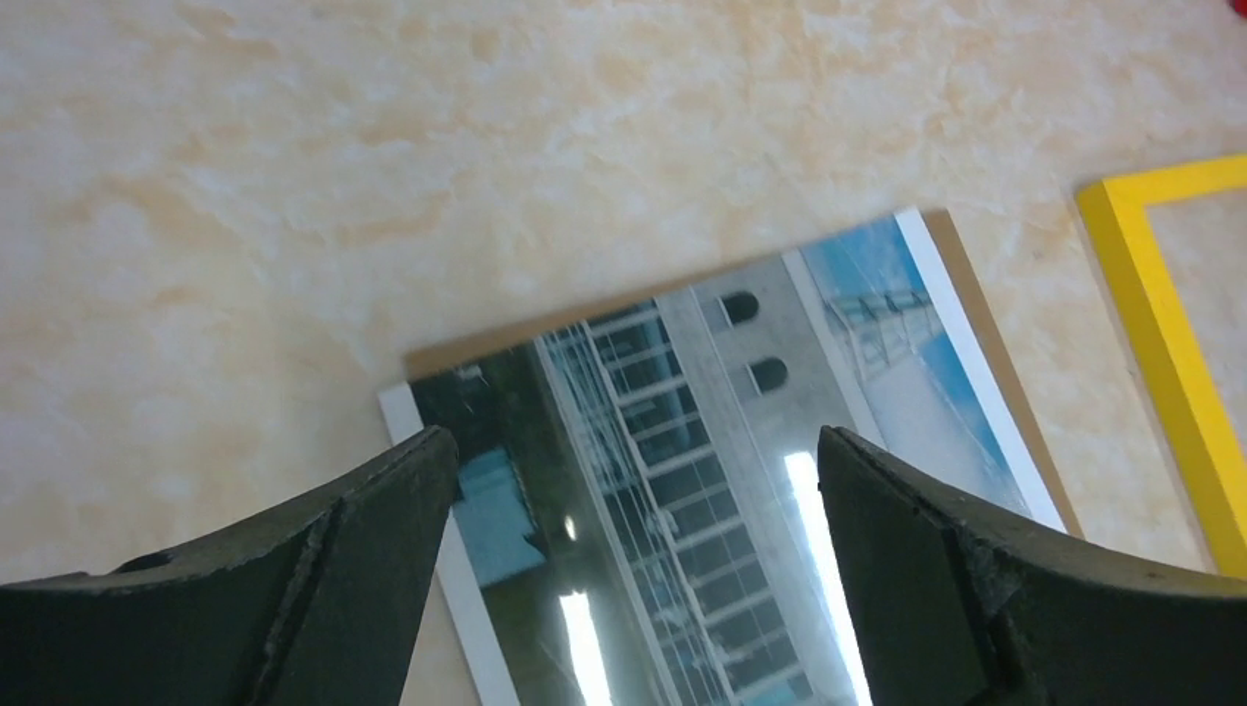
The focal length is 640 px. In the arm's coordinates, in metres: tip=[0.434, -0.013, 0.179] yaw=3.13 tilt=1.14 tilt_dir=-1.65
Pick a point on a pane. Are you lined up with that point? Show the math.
Pane: at (672, 441)
Going straight down, the gripper lands at: (589, 480)
Error right in the picture ~ 0.040 m
Error up in the picture ~ 0.019 m
Picture right, in the arm's axes = (cos(yaw), sin(yaw)) = (cos(3.13), sin(3.13)) = (-1.000, 0.012)
Picture up, in the arm's axes = (-sin(yaw), cos(yaw)) = (-0.012, -1.000)
Move = error right * picture right + error up * picture up = 0.040 * (-1.000, 0.012) + 0.019 * (-0.012, -1.000) = (-0.040, -0.019) m
Goal = tip + move = (0.434, -0.013) + (-0.040, -0.019) = (0.394, -0.032) m
Distance to move = sqrt((-0.040)**2 + (-0.019)**2) = 0.044 m
Lined up (within 0.02 m)? 0.044 >= 0.02, so no
